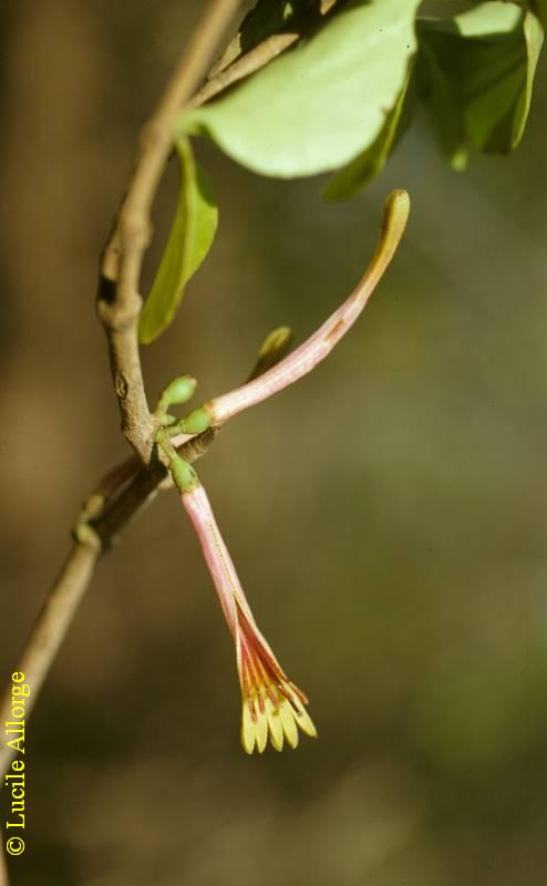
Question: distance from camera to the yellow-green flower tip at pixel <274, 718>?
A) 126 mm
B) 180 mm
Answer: B

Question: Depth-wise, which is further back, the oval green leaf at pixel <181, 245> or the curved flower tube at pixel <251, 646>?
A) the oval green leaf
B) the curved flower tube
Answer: B

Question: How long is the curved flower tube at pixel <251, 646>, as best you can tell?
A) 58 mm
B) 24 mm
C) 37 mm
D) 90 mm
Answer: C

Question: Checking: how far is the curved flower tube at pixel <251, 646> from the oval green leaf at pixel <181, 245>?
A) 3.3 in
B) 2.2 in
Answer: B

